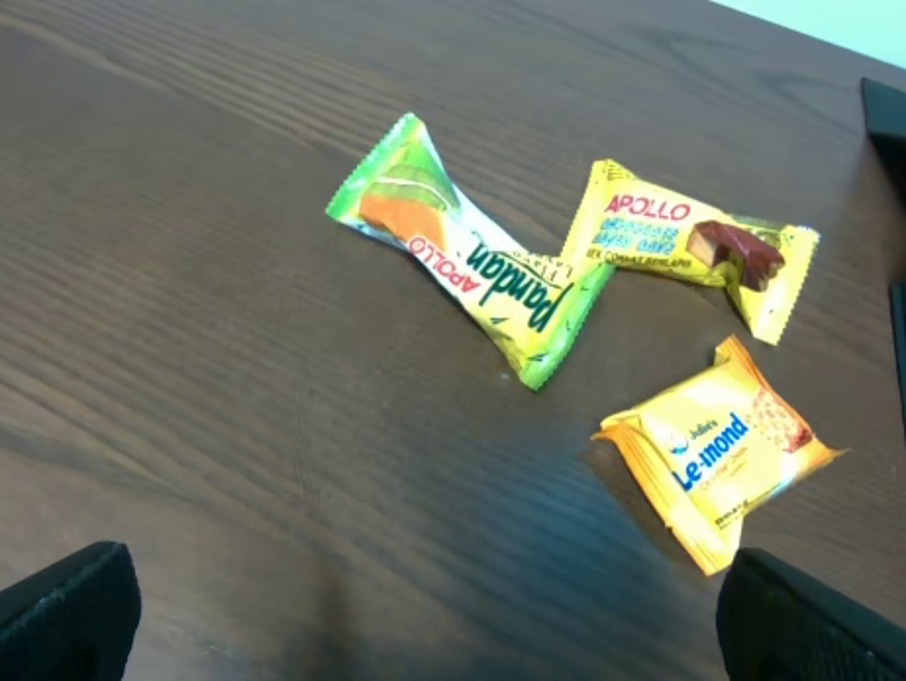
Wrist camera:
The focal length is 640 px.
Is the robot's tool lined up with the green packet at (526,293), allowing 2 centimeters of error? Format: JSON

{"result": false}

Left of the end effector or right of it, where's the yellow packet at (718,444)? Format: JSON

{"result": "right"}

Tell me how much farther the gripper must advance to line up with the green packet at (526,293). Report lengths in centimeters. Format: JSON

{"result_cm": 15.6}

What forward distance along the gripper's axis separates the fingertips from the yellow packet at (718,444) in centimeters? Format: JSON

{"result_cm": 11.2}

